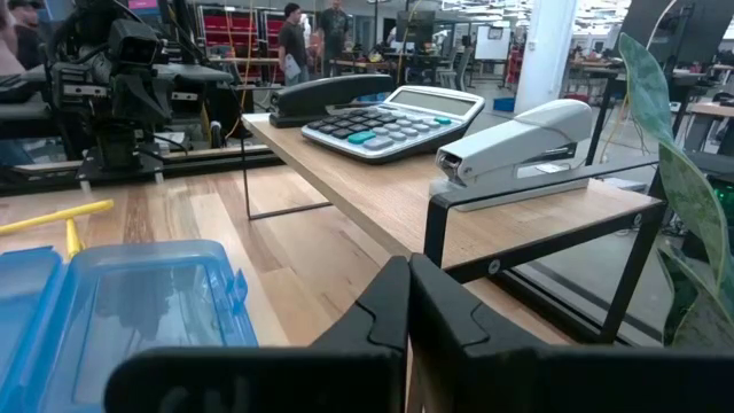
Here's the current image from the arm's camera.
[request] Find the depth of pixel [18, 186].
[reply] 61.6 cm
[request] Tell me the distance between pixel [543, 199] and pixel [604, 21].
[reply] 326.6 cm
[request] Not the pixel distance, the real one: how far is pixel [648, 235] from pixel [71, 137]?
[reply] 124.7 cm
